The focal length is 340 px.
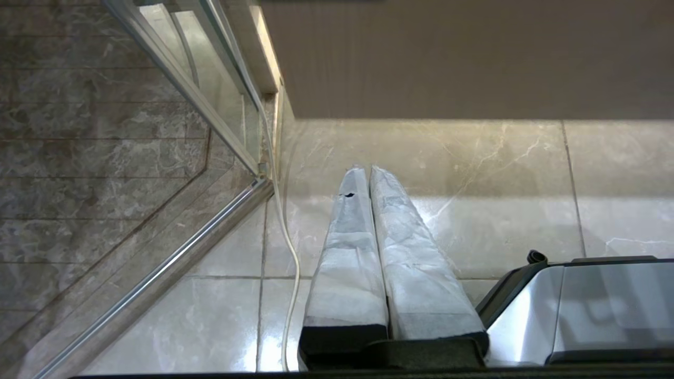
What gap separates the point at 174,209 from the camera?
1.847ft

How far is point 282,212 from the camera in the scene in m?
0.576

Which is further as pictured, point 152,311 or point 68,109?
point 68,109

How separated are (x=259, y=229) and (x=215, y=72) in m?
0.266

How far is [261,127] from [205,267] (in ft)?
0.811

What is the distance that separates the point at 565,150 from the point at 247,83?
1.759 ft

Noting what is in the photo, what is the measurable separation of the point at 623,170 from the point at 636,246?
0.415 feet

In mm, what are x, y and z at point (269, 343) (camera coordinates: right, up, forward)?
(-101, -231, 529)

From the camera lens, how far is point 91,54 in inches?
25.11

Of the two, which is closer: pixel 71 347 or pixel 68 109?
pixel 71 347

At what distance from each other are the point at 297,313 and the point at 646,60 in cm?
53.0

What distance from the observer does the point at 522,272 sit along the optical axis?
1.133 feet

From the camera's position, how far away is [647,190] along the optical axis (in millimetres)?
568

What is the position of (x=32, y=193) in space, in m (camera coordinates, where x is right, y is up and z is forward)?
(-0.505, 0.000, 0.574)

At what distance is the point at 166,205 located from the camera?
56.5cm

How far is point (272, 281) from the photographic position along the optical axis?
0.550m

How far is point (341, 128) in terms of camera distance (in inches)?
23.90

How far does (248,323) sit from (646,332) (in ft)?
1.605

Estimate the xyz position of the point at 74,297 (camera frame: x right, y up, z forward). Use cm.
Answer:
(-40.8, -16.3, 53.7)

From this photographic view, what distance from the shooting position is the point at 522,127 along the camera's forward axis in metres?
0.595
